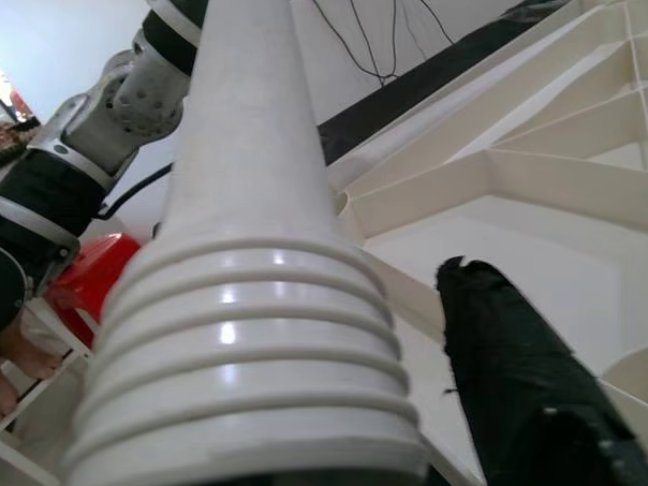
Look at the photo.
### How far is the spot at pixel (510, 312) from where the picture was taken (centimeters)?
7.7 centimeters

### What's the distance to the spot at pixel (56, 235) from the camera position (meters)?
0.274 meters

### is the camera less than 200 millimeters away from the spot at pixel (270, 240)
yes

